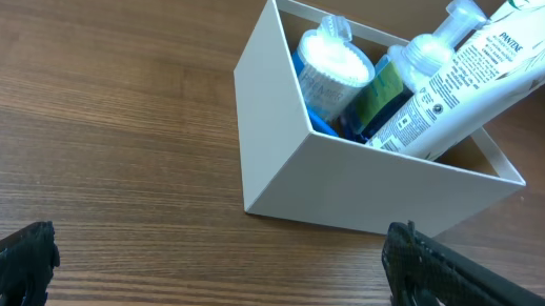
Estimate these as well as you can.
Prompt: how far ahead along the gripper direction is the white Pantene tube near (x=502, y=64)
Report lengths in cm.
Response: 15.6 cm.

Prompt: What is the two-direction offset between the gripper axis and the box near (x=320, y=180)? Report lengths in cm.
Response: 6.9 cm right, 7.2 cm down.

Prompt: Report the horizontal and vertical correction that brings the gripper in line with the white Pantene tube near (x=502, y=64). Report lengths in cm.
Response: 19.4 cm right, 0.3 cm up.

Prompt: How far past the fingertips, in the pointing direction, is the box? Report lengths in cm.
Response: 12.6 cm.

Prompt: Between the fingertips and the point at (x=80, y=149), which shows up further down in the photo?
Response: The fingertips.

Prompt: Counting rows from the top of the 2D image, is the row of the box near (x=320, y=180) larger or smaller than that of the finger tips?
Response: Smaller.

